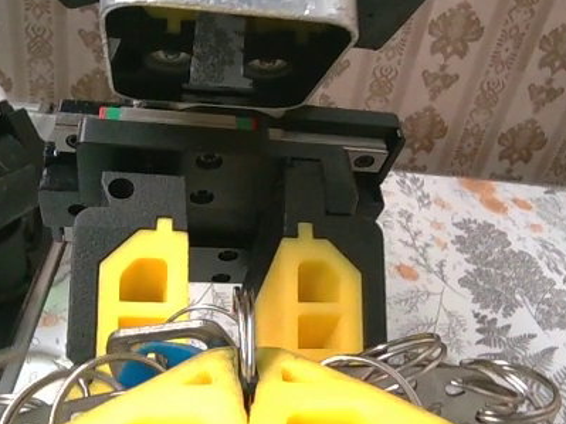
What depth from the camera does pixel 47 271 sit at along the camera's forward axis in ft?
1.483

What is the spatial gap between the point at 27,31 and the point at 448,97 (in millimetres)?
530

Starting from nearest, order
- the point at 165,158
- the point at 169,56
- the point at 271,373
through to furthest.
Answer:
the point at 271,373
the point at 169,56
the point at 165,158

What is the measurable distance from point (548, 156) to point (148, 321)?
784 millimetres

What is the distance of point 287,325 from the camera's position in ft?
0.424

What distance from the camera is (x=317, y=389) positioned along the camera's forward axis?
0.254ft

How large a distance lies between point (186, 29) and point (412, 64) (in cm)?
63.9

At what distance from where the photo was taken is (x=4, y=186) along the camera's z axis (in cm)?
34.2

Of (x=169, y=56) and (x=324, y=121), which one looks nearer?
(x=169, y=56)

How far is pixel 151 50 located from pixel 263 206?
6.5 cm

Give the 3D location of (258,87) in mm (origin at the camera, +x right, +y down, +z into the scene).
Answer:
(-5, -28, 122)

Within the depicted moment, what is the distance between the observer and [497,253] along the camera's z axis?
1.920ft

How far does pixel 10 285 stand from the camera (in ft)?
1.327

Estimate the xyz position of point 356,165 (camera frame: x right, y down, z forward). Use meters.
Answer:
(0.022, -0.014, 0.165)

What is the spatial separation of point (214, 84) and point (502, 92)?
68.6cm

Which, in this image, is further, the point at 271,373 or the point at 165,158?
the point at 165,158

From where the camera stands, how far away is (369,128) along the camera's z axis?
0.158m

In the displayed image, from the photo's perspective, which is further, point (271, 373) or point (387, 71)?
point (387, 71)

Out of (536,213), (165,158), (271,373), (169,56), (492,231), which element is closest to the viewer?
(271,373)

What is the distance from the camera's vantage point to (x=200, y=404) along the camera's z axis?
7.3 centimetres

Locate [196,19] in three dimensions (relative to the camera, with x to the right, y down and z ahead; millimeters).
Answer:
(-15, -33, 91)

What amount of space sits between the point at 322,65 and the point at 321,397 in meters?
0.066

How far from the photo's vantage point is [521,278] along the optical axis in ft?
1.829
